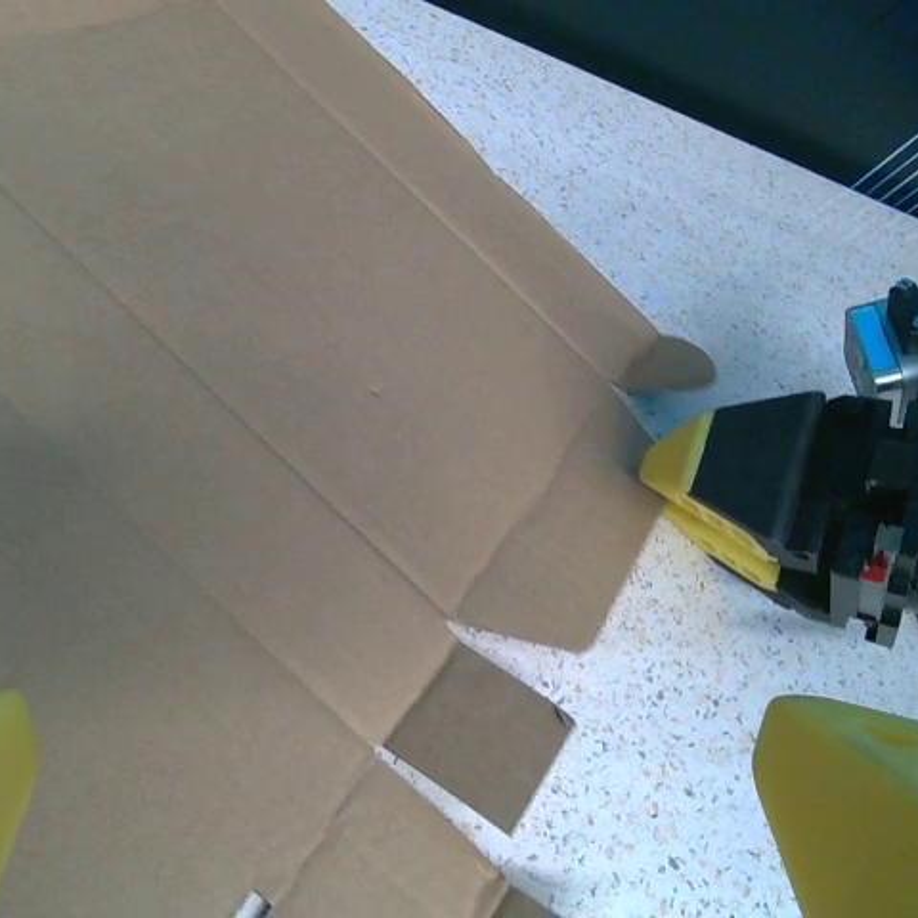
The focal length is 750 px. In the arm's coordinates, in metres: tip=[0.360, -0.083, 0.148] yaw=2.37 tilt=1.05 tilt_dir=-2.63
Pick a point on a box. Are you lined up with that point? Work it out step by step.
Box: at (194, 391)
Spot straight below the gripper: (170, 805)
Error right in the picture ~ -0.012 m (measured in the arm's xy plane; from this camera angle, the point appears right of the landing spot)
Error up in the picture ~ 0.131 m
Picture right, in the arm's axes = (cos(yaw), sin(yaw)) = (cos(2.37), sin(2.37)) = (-0.717, 0.697)
Picture up, in the arm's axes = (-sin(yaw), cos(yaw)) = (-0.697, -0.717)
Move = error right * picture right + error up * picture up = -0.012 * (-0.717, 0.697) + 0.131 * (-0.697, -0.717) = (-0.083, -0.102) m
Target = tip + move = (0.360, -0.083) + (-0.083, -0.102) = (0.277, -0.185) m
Length of the move = sqrt((-0.083)**2 + (-0.102)**2) = 0.132 m
Lined up (within 0.02 m)? 0.132 >= 0.02, so no
